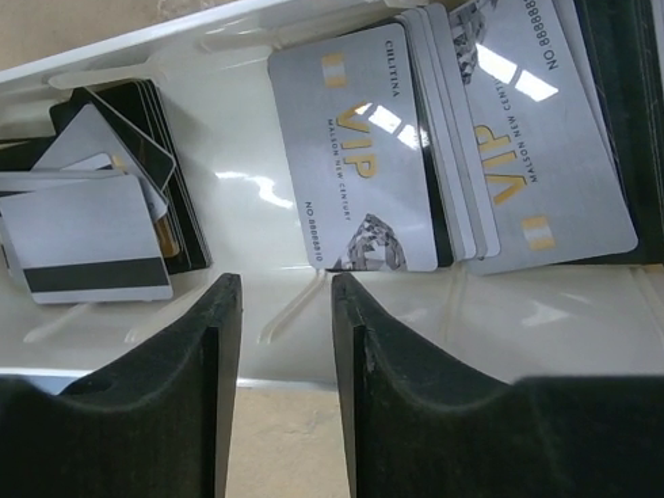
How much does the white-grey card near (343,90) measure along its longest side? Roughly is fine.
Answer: Approx. 84 mm
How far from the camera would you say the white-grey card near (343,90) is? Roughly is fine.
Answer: Approx. 187 mm
